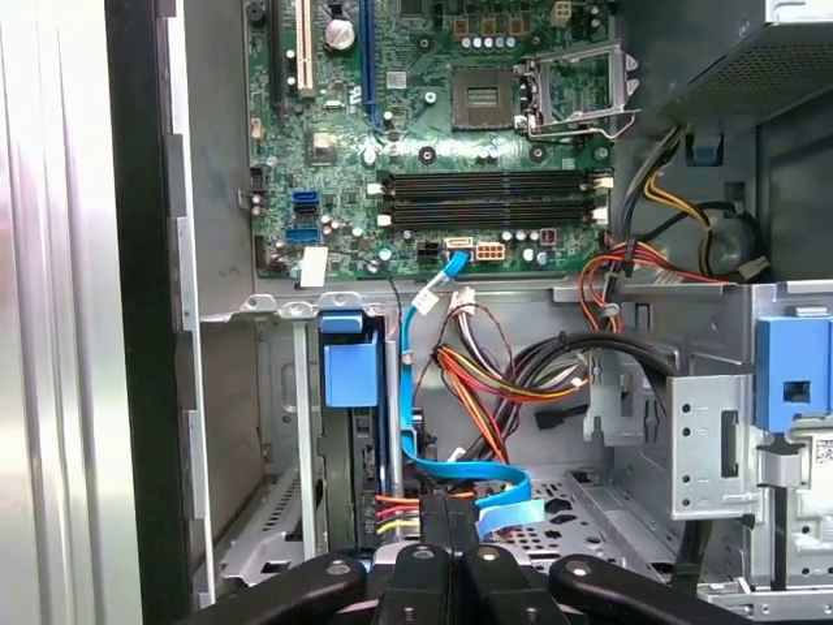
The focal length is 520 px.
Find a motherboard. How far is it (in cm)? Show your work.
Pixel: (423, 129)
Edges: (250, 139), (609, 139)
Apparent span = 609 - 250 = 359 px
Physical span ≈ 24.3 cm
Depth = focal length * physical span / apparent span = 520 * 24.3 / 359 = 35.2 cm
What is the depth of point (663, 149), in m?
0.335
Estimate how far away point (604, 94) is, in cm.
34.7
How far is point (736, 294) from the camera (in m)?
0.220
